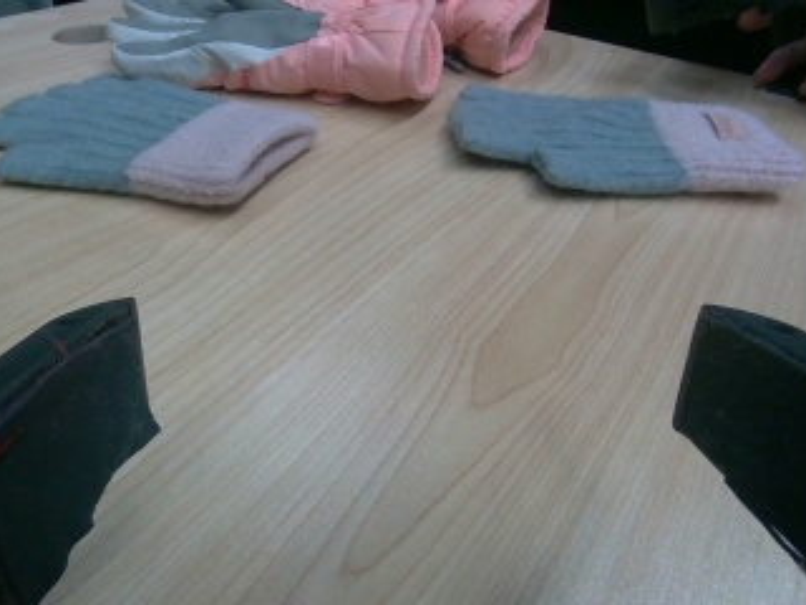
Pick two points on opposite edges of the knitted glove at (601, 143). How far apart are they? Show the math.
Physical size ≈ 15.8 cm
Opposite edges: (453, 132), (802, 160)
Size in pixels = √((802 − 453)² + (160 − 132)²) = 350 px
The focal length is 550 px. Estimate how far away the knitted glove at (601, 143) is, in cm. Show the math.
Depth = focal length × physical size ÷ size in pixels = 550 × 15.8 ÷ 350 = 24.8 cm
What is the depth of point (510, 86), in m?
0.346
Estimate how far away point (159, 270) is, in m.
0.197
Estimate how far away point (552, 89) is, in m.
0.346
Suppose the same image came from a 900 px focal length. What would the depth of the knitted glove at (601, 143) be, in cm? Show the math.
Depth = focal length × physical size ÷ size in pixels = 900 × 15.8 ÷ 350 = 40.6 cm
